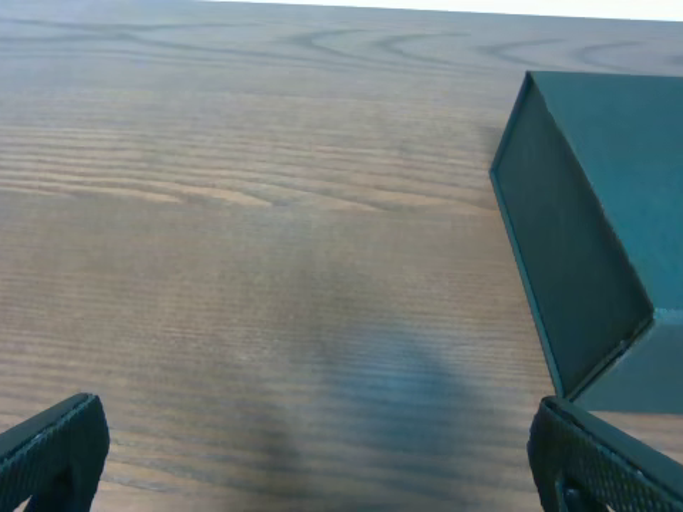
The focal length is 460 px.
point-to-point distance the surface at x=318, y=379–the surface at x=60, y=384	0.129 m
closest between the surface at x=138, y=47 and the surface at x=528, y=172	The surface at x=528, y=172
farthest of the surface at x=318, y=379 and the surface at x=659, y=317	The surface at x=318, y=379
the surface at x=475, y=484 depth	0.208 m
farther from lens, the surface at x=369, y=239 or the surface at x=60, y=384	The surface at x=369, y=239
